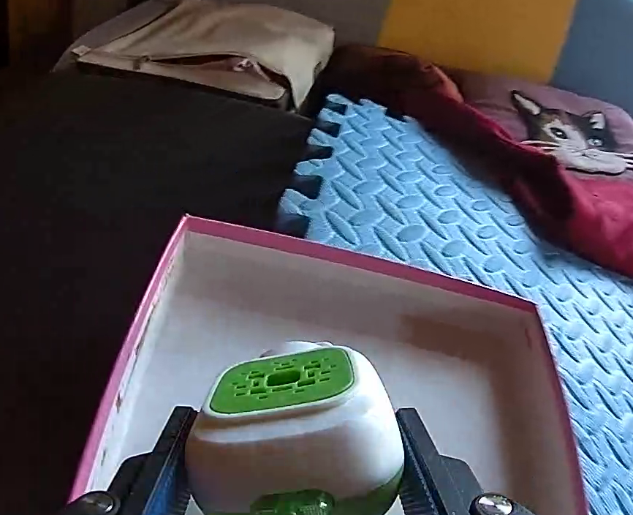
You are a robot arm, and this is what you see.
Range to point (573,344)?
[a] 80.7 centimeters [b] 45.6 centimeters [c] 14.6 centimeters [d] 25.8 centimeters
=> [d]
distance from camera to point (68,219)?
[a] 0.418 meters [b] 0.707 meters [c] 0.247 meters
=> [c]
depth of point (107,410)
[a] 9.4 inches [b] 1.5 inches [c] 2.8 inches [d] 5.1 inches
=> [d]
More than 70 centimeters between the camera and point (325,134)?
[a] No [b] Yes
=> [a]
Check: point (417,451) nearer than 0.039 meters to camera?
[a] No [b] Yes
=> [a]
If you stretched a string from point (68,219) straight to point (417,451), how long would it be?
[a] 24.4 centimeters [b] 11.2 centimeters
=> [a]
